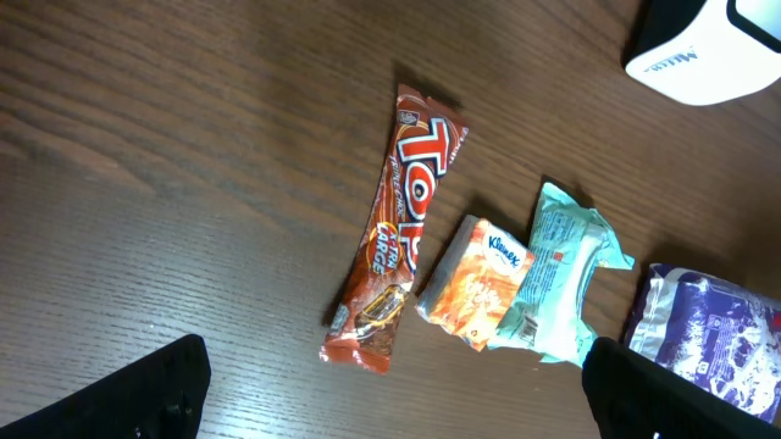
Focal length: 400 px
**Question:** Sideways move to line up with the red snack packet seen at (430, 133), please. (in centimetres) Use signs: + is right.
**Answer:** 2.1

**Question:** how much further does the gripper need to advance to be level with the red snack packet seen at (430, 133)
(in centimetres)
**Answer:** 15.5

**Question:** Going by the picture from the wrist, should the gripper shift up or shift down to point at the red snack packet seen at (430, 133)?
**Answer:** up

